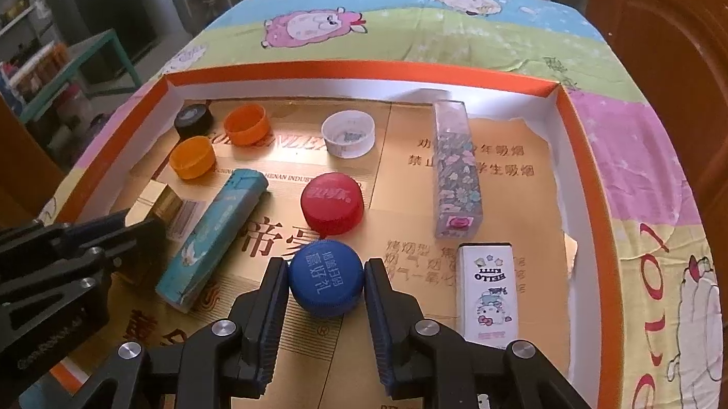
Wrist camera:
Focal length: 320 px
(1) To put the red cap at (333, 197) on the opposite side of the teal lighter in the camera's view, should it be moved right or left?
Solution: left
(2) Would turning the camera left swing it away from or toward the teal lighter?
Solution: toward
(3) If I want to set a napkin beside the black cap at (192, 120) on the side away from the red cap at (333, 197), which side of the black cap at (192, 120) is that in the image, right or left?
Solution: left
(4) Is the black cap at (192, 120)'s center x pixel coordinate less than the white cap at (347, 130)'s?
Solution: yes
